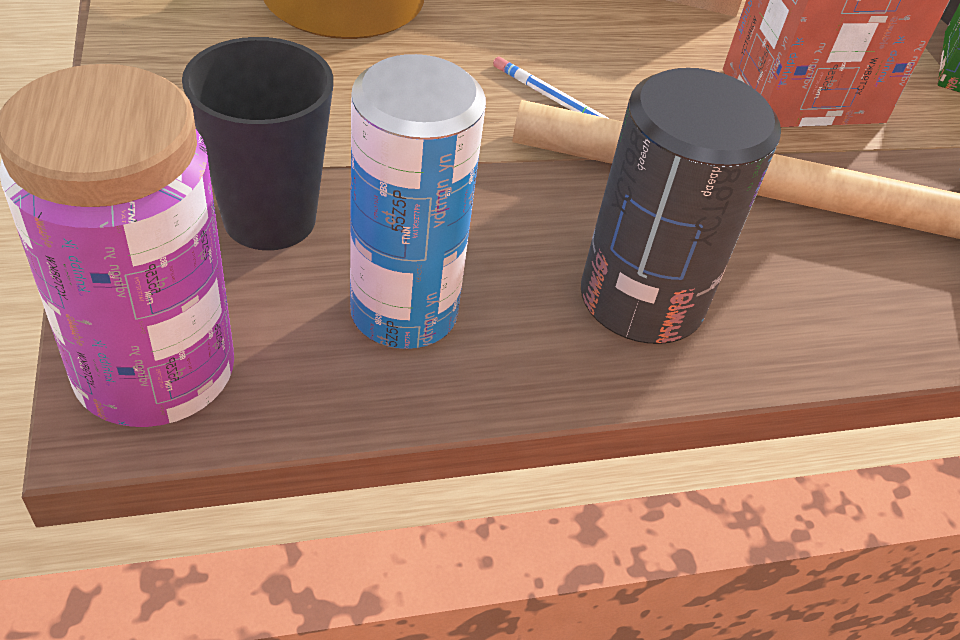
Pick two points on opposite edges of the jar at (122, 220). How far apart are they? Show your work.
Actual span ~ 15.0 cm
Endpoints: (69, 68), (190, 415)
Span in the image = sqrt((190 - 69)**2 + (415 - 68)**2) = 367 px
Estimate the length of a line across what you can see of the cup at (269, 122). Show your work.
Actual span ~ 10.3 cm
Endpoints: (244, 37), (304, 238)
Span in the image = sqrt((304 - 244)**2 + (238 - 37)**2) = 210 px
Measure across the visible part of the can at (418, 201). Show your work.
Actual span ~ 5.1 cm
Endpoints: (351, 201), (472, 202)
Span in the image = sqrt((472 - 351)**2 + (202 - 201)**2) = 121 px
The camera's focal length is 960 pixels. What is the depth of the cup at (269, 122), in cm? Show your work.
Distance from the camera = focal length * actual span / span in the image = 960 * 10.3 / 210 = 47.1 cm
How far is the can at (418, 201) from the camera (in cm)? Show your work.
Distance from the camera = focal length * actual span / span in the image = 960 * 5.1 / 121 = 40.5 cm
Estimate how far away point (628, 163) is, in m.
0.417
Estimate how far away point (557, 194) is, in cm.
55.0
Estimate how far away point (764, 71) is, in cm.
59.6
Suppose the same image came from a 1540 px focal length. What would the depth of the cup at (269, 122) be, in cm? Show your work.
Distance from the camera = focal length * actual span / span in the image = 1540 * 10.3 / 210 = 75.5 cm
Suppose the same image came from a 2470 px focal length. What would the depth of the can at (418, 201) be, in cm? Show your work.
Distance from the camera = focal length * actual span / span in the image = 2470 * 5.1 / 121 = 104.1 cm
